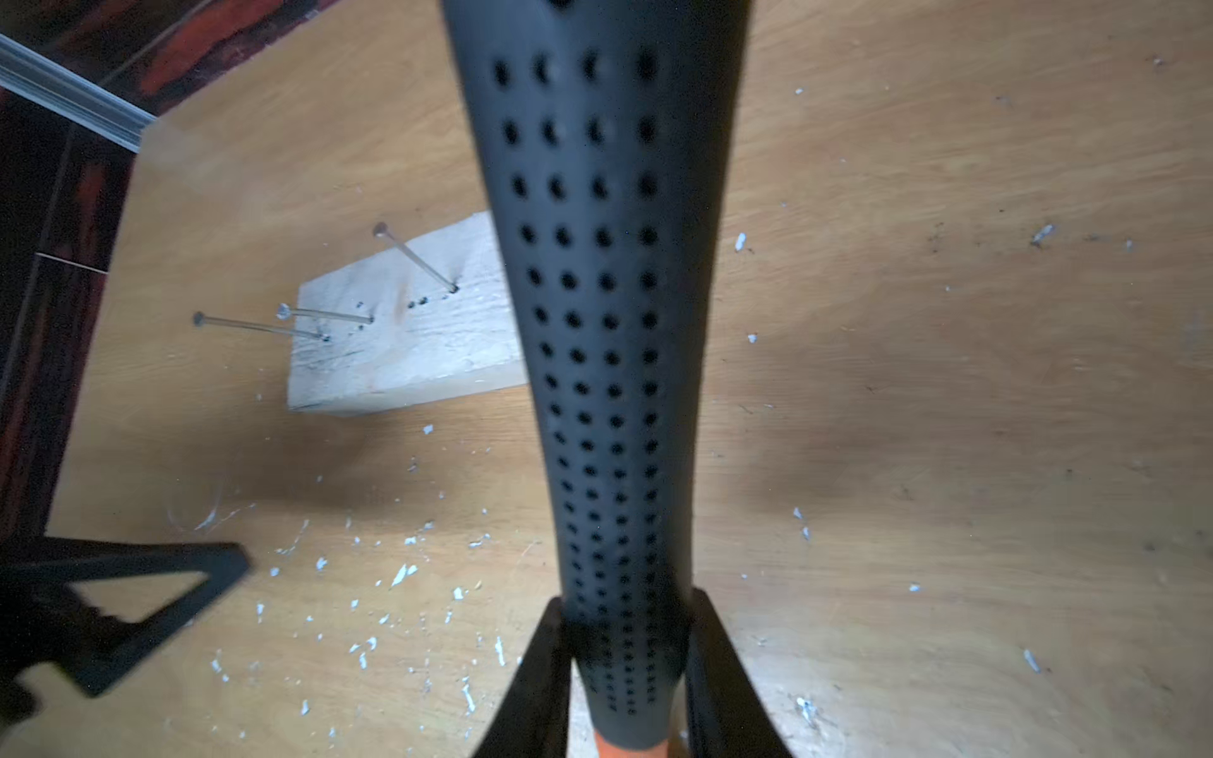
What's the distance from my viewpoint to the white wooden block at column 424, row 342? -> 22.4 centimetres.
